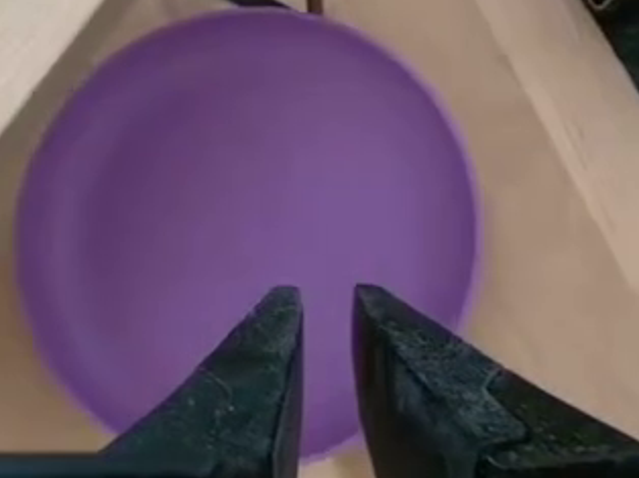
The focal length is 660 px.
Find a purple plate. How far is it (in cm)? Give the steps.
Position in the image: (243, 198)
Opposite edges: (21, 191), (476, 263)
Span in the image = √((476 - 21)² + (263 - 191)²) = 461 px
Physical span ≈ 19.0 cm
Distance from the camera = focal length × physical span / span in the image = 660 × 19.0 / 461 = 27.2 cm
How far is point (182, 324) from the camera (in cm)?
28.4
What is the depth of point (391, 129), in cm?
28.6
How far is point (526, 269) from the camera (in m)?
0.276
